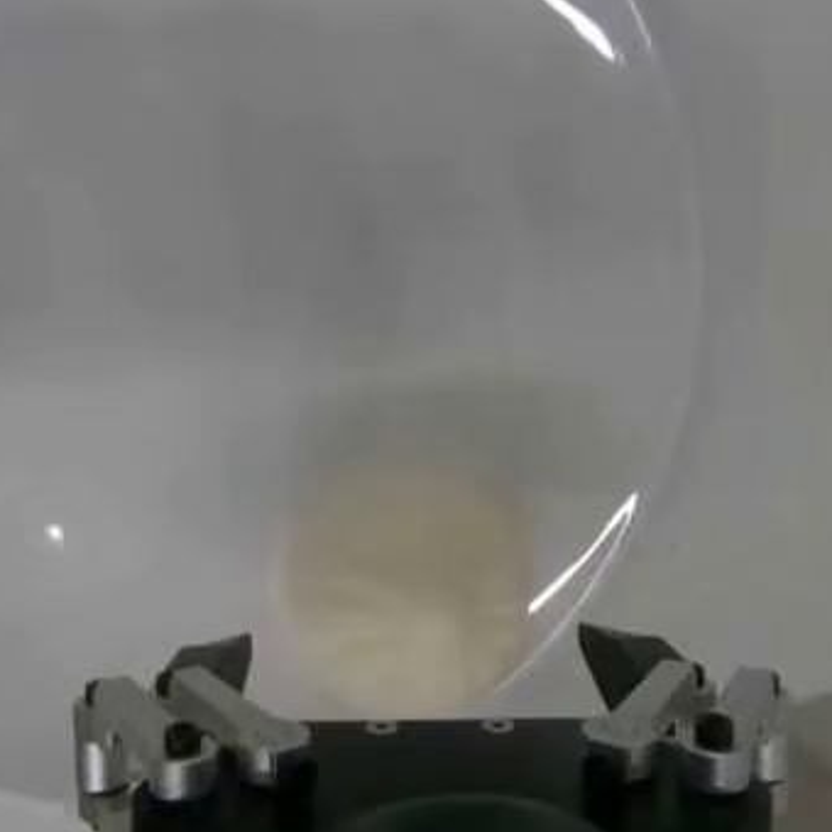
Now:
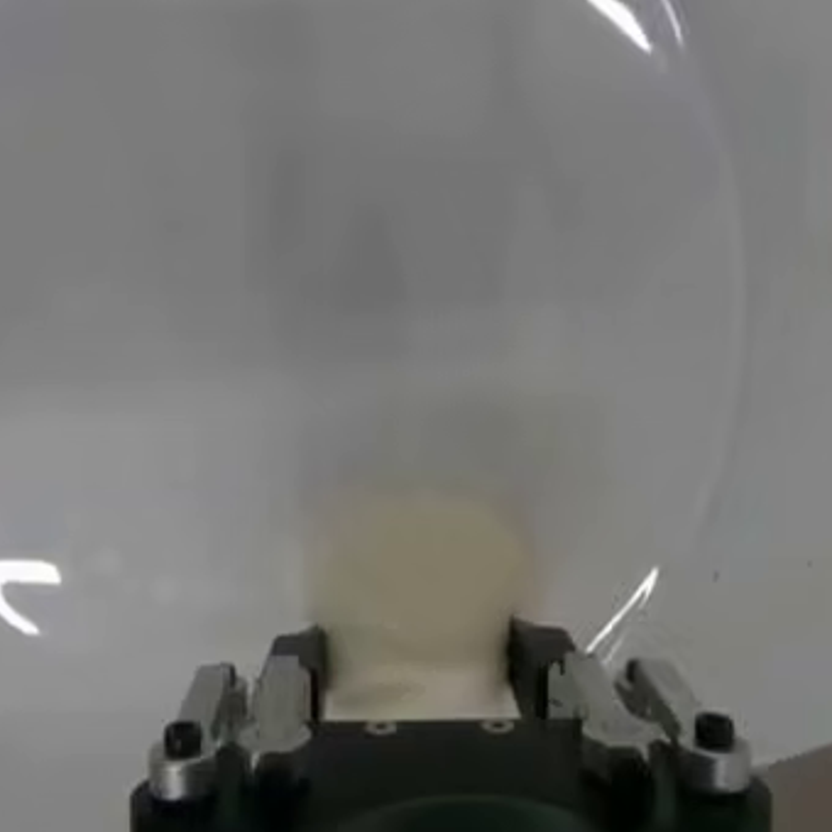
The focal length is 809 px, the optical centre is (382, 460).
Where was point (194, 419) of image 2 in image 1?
[206, 375]
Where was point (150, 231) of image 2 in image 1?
[174, 205]
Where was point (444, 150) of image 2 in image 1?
[437, 144]
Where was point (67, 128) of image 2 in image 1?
[104, 111]
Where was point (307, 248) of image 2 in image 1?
[312, 226]
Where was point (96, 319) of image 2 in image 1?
[123, 281]
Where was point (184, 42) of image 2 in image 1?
[210, 39]
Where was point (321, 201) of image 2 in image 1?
[326, 185]
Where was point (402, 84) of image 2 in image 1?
[402, 83]
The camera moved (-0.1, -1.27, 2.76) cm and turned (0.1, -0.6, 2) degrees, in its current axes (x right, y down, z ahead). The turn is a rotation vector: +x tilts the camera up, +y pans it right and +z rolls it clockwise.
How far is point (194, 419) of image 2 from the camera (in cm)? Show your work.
Same point in image 1: (206, 375)
Lens distortion: small
Without the rotation = (206, 375) rotated by (-0.1, 0.6, -2) degrees = (212, 383)
Disparity in y = 383 - 419 = -36 px
Pixels from centre = 383 - 460 = -77 px
Depth = (focal length × move down - pixels from centre × move ahead) / disparity = (809 × (-1.27) - (-77) × 2.76) / (-36) = (-1027.43 - (-212.52)) / (-36) = -814.91 / (-36) = 22.6 cm
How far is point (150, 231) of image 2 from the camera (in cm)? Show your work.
Same point in image 1: (174, 205)
Lens distortion: small
Without the rotation = (174, 205) rotated by (-0.1, 0.6, -2) degrees = (174, 214)
Disparity in x = 174 - 150 = 24 px
Pixels from centre = 174 - 382 = -208 px
Depth = (focal length × move right - pixels from centre × move ahead) / disparity = (809 × (-0.1) - (-208) × 2.76) / 24 = (-80.9 - (-574.08)) / 24 = 493.18 / 24 = 20.5 cm
